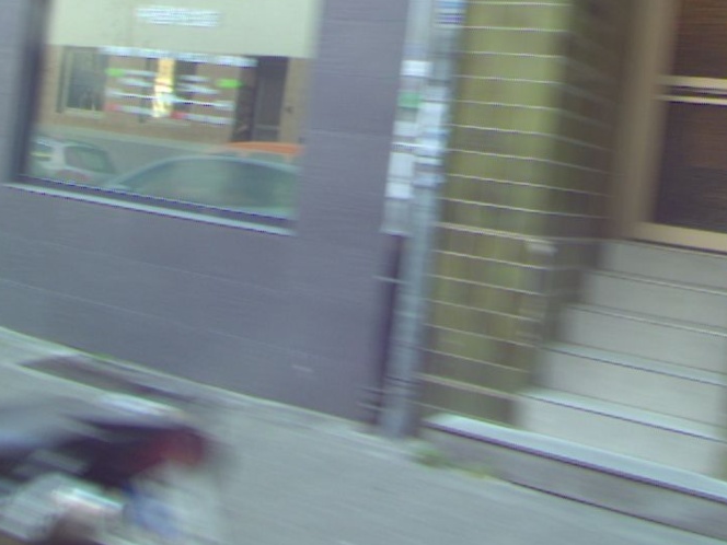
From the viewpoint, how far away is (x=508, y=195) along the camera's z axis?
17.8ft

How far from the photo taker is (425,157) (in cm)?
557

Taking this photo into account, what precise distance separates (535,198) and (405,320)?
927 millimetres

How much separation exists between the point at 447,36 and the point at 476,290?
1.25 metres

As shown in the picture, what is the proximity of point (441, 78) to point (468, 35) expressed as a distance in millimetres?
267

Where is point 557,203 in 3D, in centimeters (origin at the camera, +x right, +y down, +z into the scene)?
(99, -34, 551)

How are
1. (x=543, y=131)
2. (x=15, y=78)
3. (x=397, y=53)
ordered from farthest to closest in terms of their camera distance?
(x=15, y=78)
(x=397, y=53)
(x=543, y=131)

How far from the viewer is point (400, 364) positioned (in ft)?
18.7

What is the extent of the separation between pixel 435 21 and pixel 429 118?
1.58ft

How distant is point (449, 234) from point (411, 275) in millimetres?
288

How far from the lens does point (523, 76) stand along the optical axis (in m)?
5.35

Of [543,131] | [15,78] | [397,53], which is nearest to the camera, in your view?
[543,131]

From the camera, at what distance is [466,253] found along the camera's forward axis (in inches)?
216

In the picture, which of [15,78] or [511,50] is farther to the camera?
[15,78]

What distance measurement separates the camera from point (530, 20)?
5308 millimetres

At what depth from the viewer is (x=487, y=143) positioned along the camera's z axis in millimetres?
5450

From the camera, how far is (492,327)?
17.8 ft

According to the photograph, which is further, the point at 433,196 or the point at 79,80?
the point at 79,80

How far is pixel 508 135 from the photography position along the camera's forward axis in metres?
5.40

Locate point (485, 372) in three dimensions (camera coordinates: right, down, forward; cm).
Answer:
(61, 48, 546)

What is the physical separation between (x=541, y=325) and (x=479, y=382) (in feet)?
1.36

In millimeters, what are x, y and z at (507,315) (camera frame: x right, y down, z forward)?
(712, 202, 5374)
